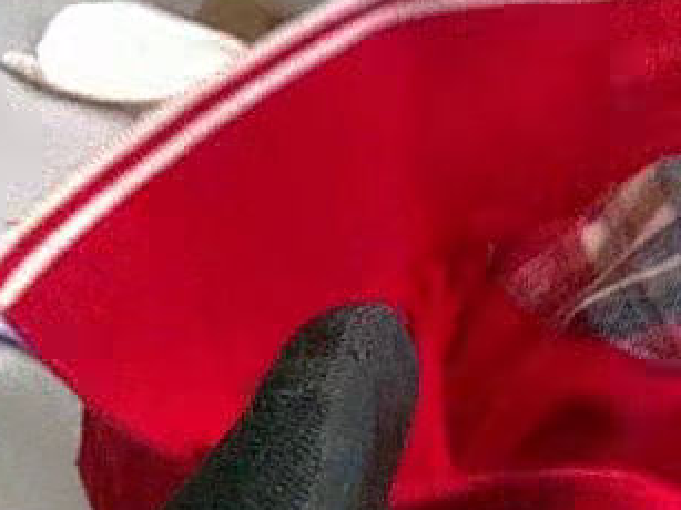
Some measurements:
### Seen from the camera, which is farther off, the spot at (249,83) or the spot at (393,324)? Answer in a sentence.
Out of the spot at (249,83) and the spot at (393,324), the one further from the camera is the spot at (249,83).

### Please compare the spot at (642,96) and the spot at (353,440) and say which is nearer to the camera. Answer in a sentence.
Measured from the camera, the closer of the spot at (642,96) and the spot at (353,440) is the spot at (353,440).

### Guess how far the spot at (276,69) is from the lens. Answer in centimeters. Answer in a sentence.
Along the camera's viewing axis, the spot at (276,69) is 18.0 cm out.

